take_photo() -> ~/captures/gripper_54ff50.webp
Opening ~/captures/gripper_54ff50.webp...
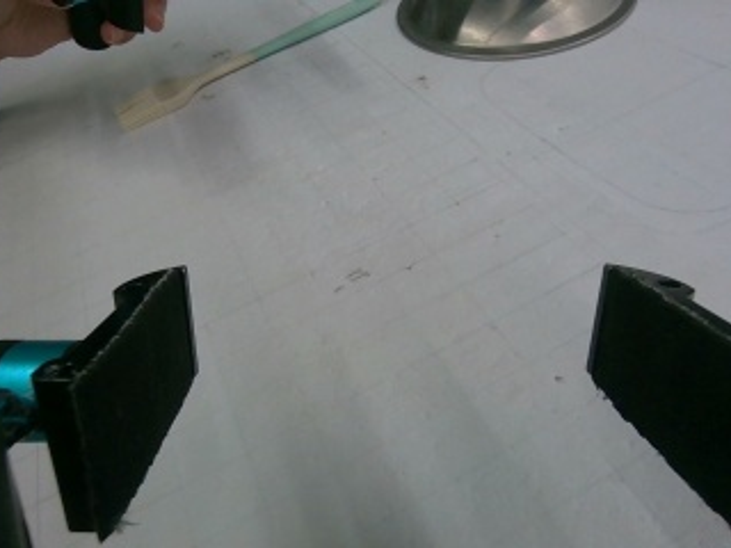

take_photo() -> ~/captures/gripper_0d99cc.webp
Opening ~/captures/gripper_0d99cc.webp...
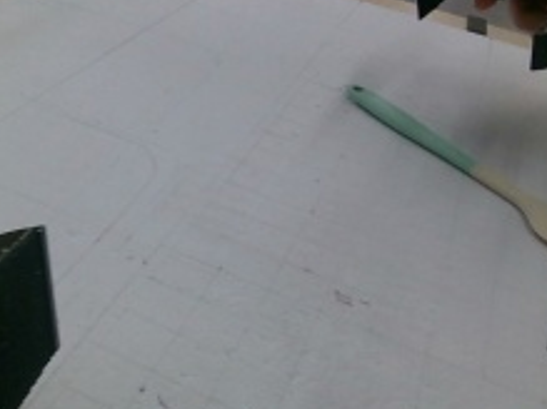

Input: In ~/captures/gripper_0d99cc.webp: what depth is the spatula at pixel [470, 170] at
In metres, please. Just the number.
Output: 0.332
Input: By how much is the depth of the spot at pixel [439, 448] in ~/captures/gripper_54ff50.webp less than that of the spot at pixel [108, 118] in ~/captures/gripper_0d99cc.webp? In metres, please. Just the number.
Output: 0.165
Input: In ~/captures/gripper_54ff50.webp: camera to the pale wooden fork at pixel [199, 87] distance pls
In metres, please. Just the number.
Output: 0.325
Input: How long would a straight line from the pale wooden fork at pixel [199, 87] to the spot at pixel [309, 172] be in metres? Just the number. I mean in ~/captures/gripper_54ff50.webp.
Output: 0.133
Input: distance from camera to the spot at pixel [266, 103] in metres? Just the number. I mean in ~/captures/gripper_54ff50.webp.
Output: 0.299
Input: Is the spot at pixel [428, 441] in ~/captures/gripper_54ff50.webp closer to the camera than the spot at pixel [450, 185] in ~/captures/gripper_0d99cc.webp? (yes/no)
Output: yes
